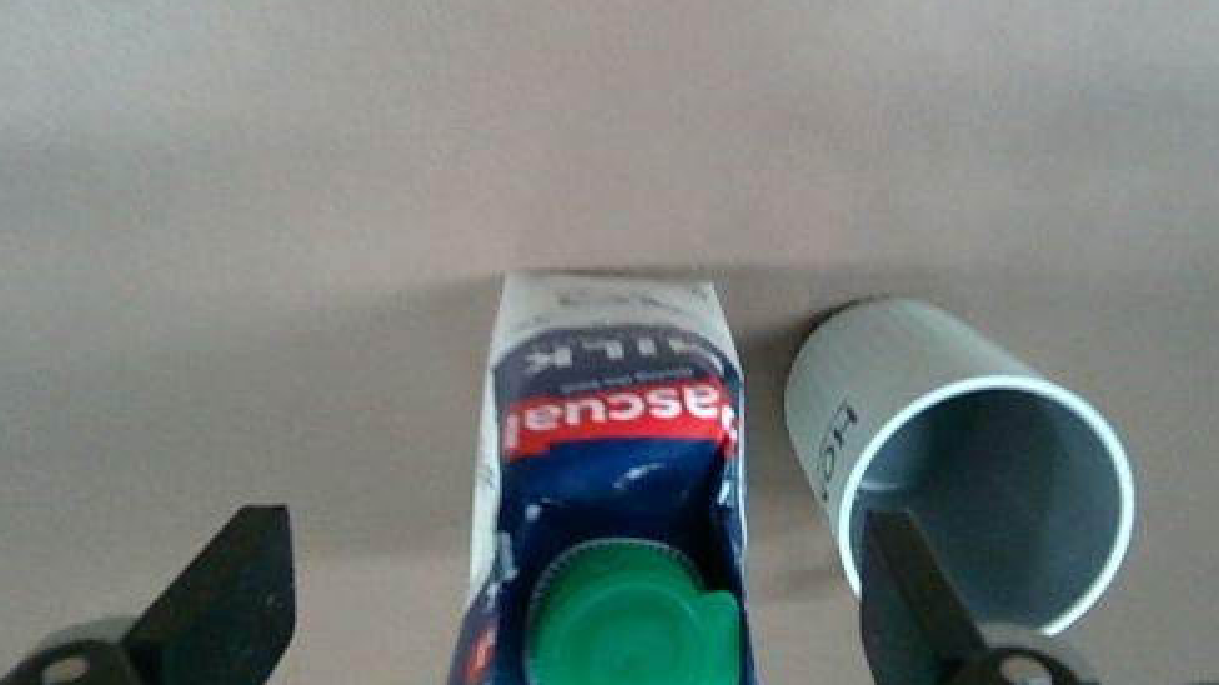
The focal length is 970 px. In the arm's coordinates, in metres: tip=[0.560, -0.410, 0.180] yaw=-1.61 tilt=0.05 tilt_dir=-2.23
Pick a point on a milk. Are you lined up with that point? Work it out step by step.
Milk: at (610, 588)
Going straight down, the gripper lands at: (579, 500)
Offset right in the image: about 0.005 m
Offset up in the image: about -0.009 m
Image right, in the arm's axes = (cos(yaw), sin(yaw)) = (cos(-1.61), sin(-1.61)) = (-0.039, -0.999)
Image up, in the arm's axes = (-sin(yaw), cos(yaw)) = (0.999, -0.039)
Move = offset right * image right + offset up * image up = 0.005 * (-0.039, -0.999) + (-0.009) * (0.999, -0.039) = (-0.009, -0.005) m
New position = tip + move = (0.560, -0.410) + (-0.009, -0.005) = (0.551, -0.415) m
Length of the move = sqrt((-0.009)^2 + (-0.005)^2) = 0.010 m
Lined up (within 0.02 m)? 0.010 < 0.02, so yes
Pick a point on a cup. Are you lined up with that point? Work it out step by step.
Cup: at (970, 476)
Going straight down, the gripper lands at: (579, 500)
Offset right in the image: about 0.134 m
Offset up in the image: about -0.059 m (measured in the arm's xy plane; from this camera angle, the point appears above the landing spot)
Image right, in the arm's axes = (cos(yaw), sin(yaw)) = (cos(-1.61), sin(-1.61)) = (-0.039, -0.999)
Image up, in the arm's axes = (-sin(yaw), cos(yaw)) = (0.999, -0.039)
Move = offset right * image right + offset up * image up = 0.134 * (-0.039, -0.999) + (-0.059) * (0.999, -0.039) = (-0.064, -0.132) m
New position = tip + move = (0.560, -0.410) + (-0.064, -0.132) = (0.496, -0.542) m
Length of the move = sqrt((-0.064)^2 + (-0.132)^2) = 0.147 m
Lined up (within 0.02 m)? 0.147 >= 0.02, so no
